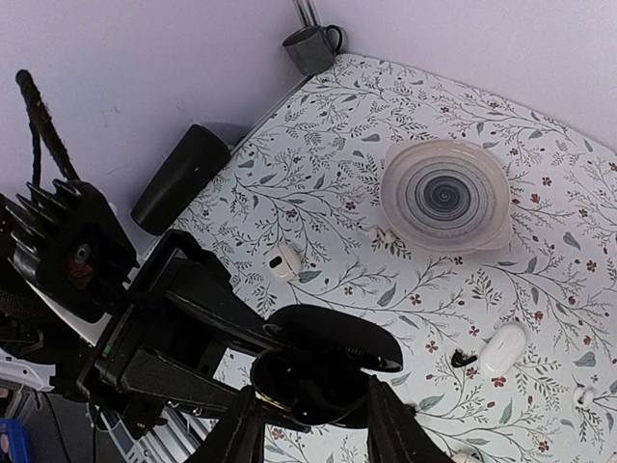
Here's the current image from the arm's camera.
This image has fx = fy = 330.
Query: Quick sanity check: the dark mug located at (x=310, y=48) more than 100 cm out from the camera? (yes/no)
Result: No.
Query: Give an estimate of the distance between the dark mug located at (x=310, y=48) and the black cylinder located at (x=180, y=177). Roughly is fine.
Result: Approximately 37 cm.
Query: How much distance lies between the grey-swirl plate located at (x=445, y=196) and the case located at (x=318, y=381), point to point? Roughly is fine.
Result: Approximately 38 cm.
